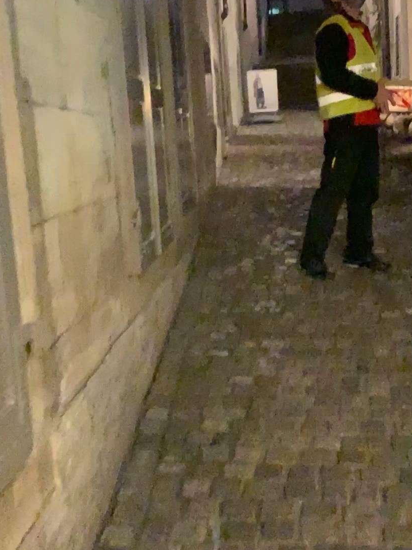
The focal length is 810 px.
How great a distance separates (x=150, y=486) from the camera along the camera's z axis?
2436 millimetres

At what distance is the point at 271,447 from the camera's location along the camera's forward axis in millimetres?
2657

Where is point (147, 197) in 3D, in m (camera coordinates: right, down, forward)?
(-0.26, -0.34, 3.51)

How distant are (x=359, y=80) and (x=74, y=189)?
2.74m

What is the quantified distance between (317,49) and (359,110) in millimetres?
422

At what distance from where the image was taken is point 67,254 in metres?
2.18

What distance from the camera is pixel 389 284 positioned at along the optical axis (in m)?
4.41

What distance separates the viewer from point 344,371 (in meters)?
3.27

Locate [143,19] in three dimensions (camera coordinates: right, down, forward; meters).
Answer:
(-0.28, -1.15, 3.61)

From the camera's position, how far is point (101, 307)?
2.58m

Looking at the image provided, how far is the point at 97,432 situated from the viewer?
221 centimetres

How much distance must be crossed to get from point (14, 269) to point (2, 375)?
0.72ft

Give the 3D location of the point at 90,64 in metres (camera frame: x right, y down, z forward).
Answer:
(-0.36, -0.66, 2.54)

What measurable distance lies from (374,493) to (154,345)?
1344 mm

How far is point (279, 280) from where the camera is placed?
4622mm

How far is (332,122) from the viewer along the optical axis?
15.2ft
